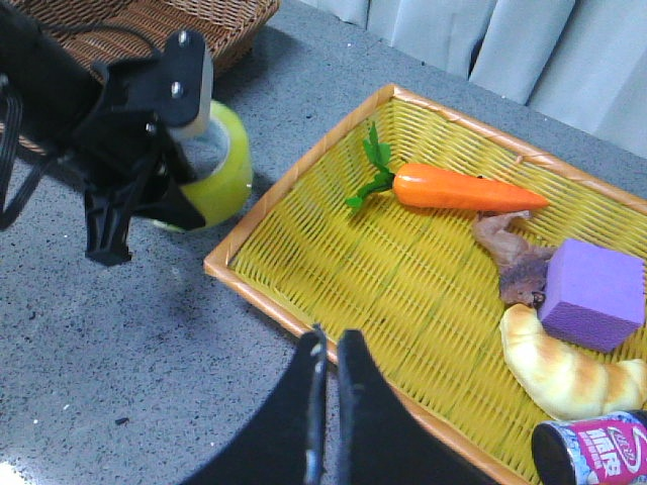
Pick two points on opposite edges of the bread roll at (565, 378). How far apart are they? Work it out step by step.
Actual span ≈ 5.3 cm
Opposite edges: (548, 415), (579, 349)
Span in the image = √((579 − 548)² + (415 − 349)²) = 73 px
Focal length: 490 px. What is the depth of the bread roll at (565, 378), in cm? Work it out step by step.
Distance = focal length × actual span / span in the image = 490 × 5.3 / 73 = 35.6 cm
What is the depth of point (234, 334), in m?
0.400
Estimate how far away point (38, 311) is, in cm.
39.8
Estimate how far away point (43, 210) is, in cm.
45.9
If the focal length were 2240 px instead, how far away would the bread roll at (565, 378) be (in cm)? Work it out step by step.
Distance = focal length × actual span / span in the image = 2240 × 5.3 / 73 = 162.6 cm
